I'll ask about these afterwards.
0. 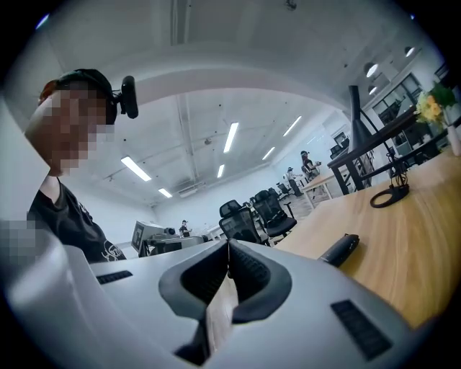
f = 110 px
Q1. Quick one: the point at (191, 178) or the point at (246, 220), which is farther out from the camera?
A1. The point at (191, 178)

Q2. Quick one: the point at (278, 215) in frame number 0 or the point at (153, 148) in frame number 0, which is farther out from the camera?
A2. The point at (153, 148) in frame number 0

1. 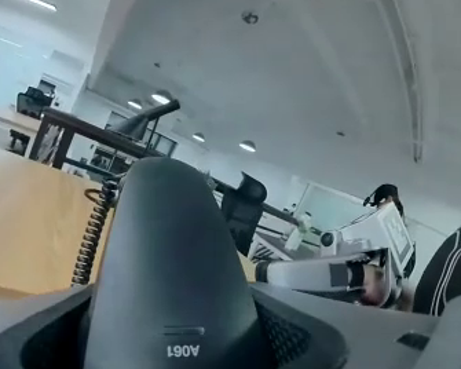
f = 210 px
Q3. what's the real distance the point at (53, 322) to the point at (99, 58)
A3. 4.2 metres

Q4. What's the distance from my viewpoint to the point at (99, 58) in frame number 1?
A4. 2.8 metres

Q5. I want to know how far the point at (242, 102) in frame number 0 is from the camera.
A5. 2.8 metres

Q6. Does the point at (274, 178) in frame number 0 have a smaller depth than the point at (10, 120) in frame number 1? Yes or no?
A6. No

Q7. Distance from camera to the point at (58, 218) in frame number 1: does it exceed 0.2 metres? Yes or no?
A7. Yes

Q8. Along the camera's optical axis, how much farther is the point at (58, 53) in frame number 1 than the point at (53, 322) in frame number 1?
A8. 3.3 metres

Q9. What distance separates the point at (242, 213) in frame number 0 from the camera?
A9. 1.5 metres

